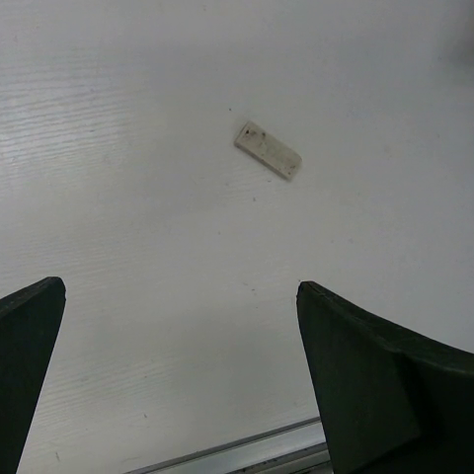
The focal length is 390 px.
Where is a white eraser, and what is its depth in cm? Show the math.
Position in the image: (268, 150)
Edges: (240, 131), (297, 170)
Size in pixels = √((297 − 240)² + (170 − 131)²) = 69 px
Physical size ≈ 5.5 cm
Distance = focal length × physical size ÷ size in pixels = 390 × 5.5 ÷ 69 = 31.1 cm
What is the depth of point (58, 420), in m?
0.29
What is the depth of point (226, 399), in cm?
31.5
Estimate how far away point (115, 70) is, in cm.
29.1
